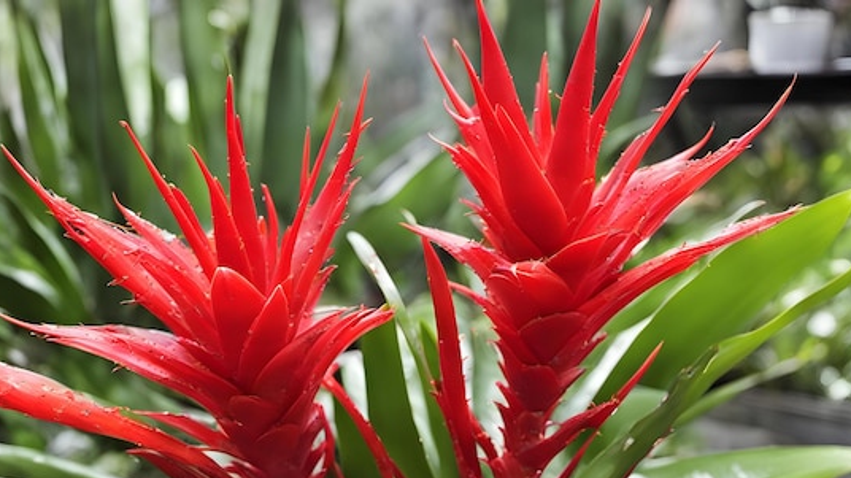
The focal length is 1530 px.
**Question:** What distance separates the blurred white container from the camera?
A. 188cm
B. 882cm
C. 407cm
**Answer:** A. 188cm

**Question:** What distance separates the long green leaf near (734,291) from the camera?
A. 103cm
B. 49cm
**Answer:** A. 103cm

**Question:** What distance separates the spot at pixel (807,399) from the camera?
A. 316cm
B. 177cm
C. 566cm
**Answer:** B. 177cm

